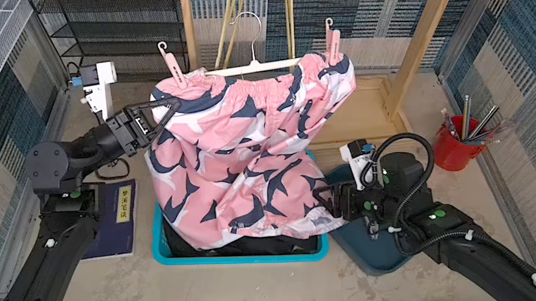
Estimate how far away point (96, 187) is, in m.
0.59
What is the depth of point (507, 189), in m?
1.00
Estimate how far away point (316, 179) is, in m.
0.85
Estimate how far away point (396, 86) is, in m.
1.00
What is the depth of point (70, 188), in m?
0.54
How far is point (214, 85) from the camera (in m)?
0.62
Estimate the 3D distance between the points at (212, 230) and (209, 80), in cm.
31.0
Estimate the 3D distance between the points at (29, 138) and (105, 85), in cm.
62.9
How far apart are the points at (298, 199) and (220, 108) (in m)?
0.31
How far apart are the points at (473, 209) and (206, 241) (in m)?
0.64
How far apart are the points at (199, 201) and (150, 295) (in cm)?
24.4
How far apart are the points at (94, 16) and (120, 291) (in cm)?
71.1
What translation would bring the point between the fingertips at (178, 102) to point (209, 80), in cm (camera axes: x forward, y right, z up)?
-0.6, 4.8, 3.5
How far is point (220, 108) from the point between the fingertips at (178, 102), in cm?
6.6
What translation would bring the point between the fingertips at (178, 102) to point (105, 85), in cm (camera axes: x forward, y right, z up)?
-3.5, -10.3, 2.5
